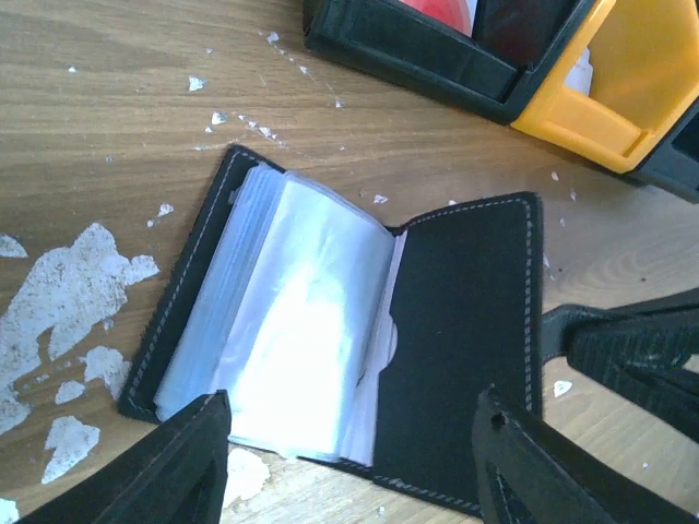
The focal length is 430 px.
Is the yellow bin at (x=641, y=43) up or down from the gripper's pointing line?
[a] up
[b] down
[a] up

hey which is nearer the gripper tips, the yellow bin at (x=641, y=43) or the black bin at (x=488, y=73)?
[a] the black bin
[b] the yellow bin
[a] the black bin

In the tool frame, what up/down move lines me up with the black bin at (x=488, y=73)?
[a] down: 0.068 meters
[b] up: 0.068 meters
[b] up: 0.068 meters

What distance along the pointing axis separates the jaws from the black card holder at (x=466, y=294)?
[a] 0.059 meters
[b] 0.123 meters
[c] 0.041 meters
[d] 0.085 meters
[a] 0.059 meters

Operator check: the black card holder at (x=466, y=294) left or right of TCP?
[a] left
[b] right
[b] right

